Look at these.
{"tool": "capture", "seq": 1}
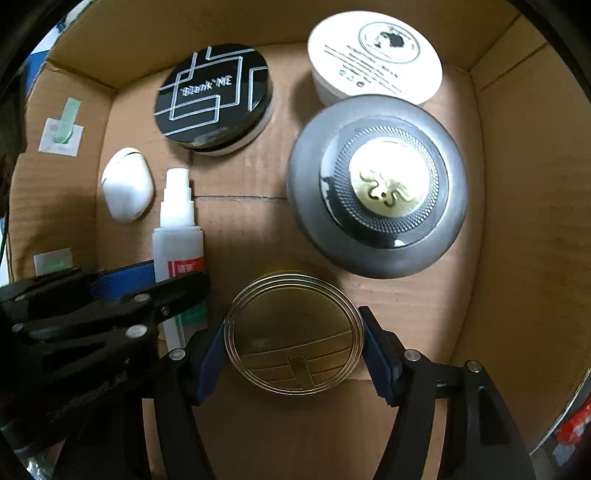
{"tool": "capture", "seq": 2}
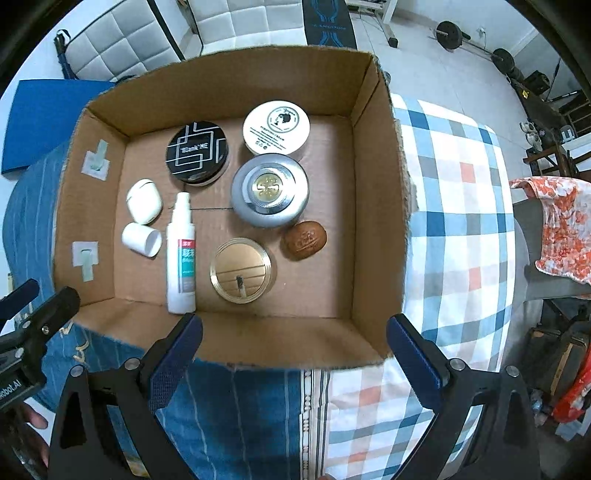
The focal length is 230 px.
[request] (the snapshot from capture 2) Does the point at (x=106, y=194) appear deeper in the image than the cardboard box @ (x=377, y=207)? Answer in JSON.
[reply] {"value": true}
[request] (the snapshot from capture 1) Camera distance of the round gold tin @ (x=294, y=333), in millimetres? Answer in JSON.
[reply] {"value_mm": 92}
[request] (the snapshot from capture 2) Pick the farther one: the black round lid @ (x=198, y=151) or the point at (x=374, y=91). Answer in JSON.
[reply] {"value": "black round lid @ (x=198, y=151)"}
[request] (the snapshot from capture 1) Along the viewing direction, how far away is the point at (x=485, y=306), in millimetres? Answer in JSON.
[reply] {"value_mm": 106}
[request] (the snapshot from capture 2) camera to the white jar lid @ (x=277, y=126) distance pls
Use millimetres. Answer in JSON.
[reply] {"value_mm": 192}
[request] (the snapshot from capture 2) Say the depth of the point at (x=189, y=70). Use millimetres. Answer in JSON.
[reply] {"value_mm": 147}
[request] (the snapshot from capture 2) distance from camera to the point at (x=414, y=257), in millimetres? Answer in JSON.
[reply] {"value_mm": 233}
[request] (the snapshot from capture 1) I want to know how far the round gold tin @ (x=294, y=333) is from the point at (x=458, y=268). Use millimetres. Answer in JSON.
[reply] {"value_mm": 108}
